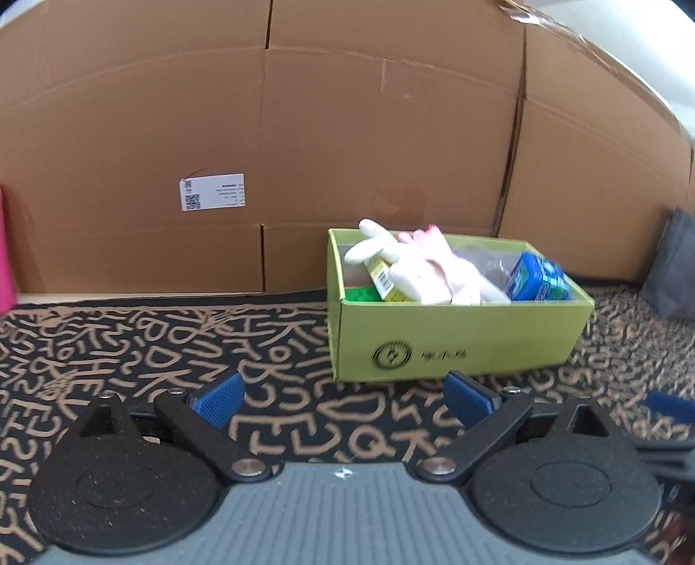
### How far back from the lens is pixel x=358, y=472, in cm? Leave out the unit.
5.9

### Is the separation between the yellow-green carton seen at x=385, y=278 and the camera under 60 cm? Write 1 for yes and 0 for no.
1

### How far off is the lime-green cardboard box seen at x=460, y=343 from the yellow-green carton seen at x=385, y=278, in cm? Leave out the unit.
9.5

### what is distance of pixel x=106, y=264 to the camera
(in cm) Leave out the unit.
36.3

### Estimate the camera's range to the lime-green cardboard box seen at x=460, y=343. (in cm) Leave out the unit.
27.5

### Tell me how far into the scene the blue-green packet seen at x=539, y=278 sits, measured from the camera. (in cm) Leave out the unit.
30.0

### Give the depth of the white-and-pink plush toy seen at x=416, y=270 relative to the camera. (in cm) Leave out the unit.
29.5

